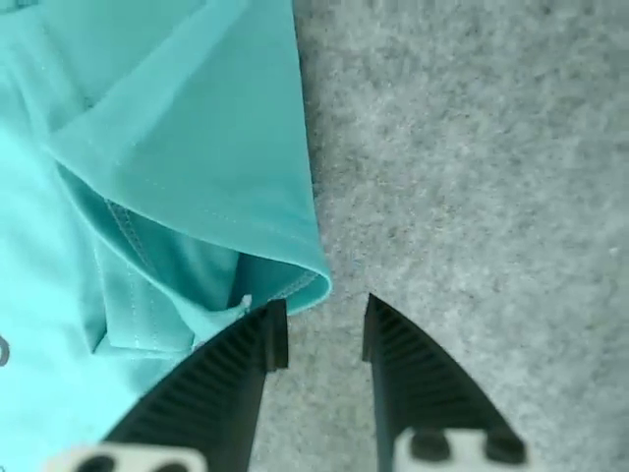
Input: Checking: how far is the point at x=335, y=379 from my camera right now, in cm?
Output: It's about 19.0 cm away.
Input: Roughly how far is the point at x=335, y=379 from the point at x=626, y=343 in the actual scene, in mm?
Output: Looks like 119 mm.
